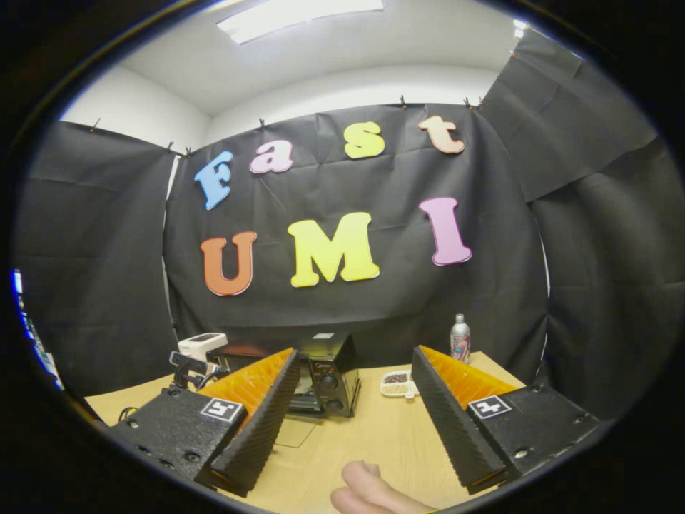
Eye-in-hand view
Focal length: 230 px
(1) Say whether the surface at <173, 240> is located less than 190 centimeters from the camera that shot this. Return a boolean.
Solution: true
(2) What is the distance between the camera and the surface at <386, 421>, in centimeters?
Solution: 37.1 centimeters
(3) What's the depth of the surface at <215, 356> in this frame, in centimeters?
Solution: 46.4 centimeters
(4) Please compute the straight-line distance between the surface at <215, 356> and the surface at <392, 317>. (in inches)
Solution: 23.1 inches
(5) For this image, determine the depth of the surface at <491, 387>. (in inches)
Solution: 2.9 inches
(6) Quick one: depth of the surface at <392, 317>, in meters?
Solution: 0.772 meters
